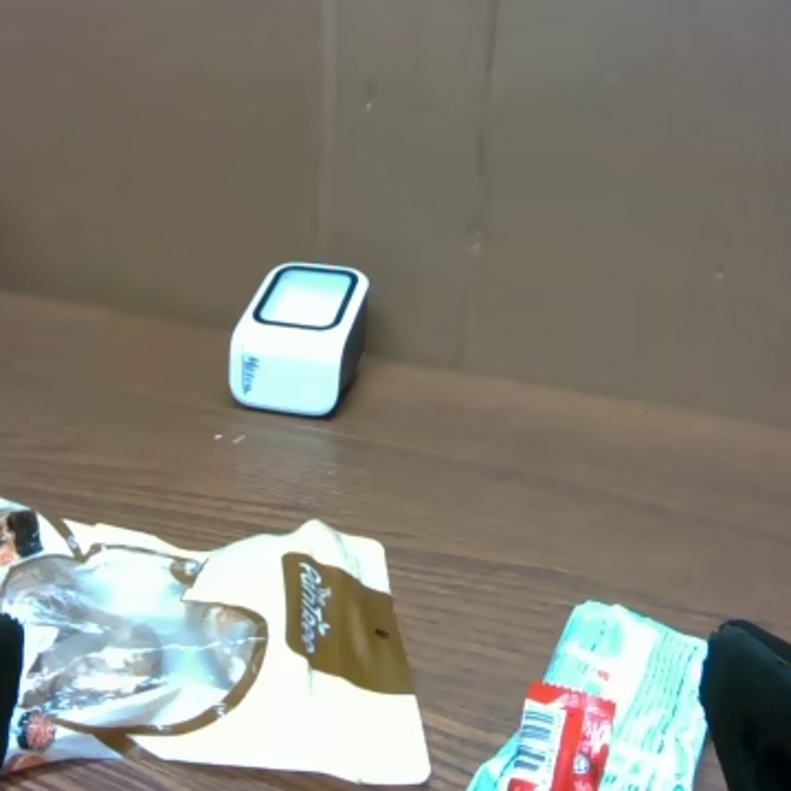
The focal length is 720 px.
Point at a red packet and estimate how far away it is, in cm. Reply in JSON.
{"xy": [570, 717], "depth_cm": 27.8}
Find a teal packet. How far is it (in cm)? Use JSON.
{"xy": [627, 660], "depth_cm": 30.4}
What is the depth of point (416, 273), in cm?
64.9
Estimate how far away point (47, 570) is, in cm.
34.1
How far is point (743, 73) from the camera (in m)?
0.50
